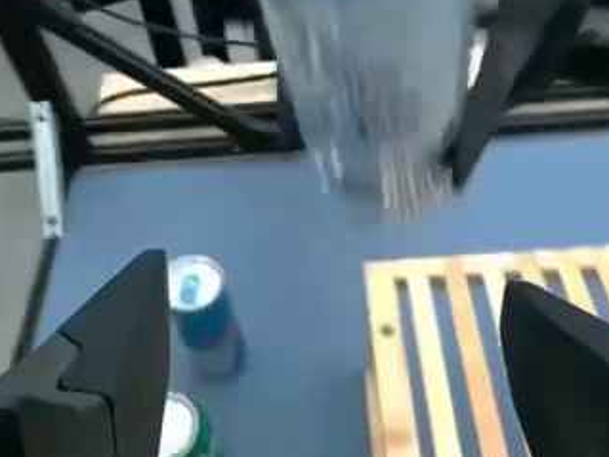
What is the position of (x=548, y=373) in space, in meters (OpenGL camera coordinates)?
(0.036, -0.021, -0.091)

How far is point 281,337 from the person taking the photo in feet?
1.97

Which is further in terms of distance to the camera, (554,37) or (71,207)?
(71,207)

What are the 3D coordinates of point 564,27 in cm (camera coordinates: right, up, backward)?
(10.0, 7.7, -23.2)

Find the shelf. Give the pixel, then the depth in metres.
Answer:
(441,412), 0.381 metres

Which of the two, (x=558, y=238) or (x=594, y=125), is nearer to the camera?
(x=558, y=238)

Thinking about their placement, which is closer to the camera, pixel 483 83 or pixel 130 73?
pixel 483 83

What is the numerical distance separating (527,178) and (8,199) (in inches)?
63.17

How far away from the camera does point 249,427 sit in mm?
547

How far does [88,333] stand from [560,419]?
0.215 feet

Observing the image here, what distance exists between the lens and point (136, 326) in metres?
0.08

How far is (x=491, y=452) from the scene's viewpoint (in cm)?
36.5

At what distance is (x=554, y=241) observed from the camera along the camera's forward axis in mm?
646

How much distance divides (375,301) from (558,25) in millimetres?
245

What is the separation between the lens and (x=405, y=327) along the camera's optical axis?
0.44 meters

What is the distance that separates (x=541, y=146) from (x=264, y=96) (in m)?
0.35

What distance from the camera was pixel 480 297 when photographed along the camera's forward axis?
44.8 centimetres

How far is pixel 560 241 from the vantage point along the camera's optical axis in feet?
2.12
